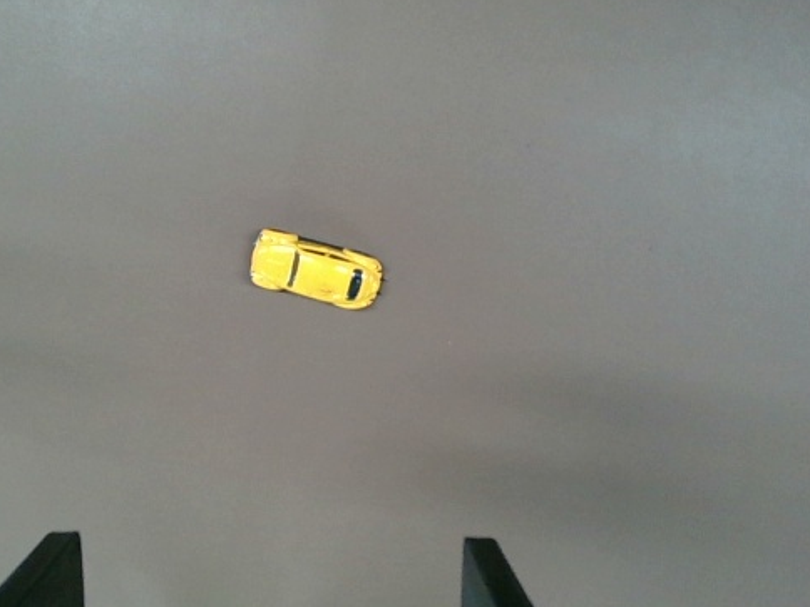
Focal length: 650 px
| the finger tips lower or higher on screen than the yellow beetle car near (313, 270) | lower |
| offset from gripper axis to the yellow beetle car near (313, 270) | right by 9 millimeters; up by 54 millimeters |
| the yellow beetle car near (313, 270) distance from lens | 516 millimeters |
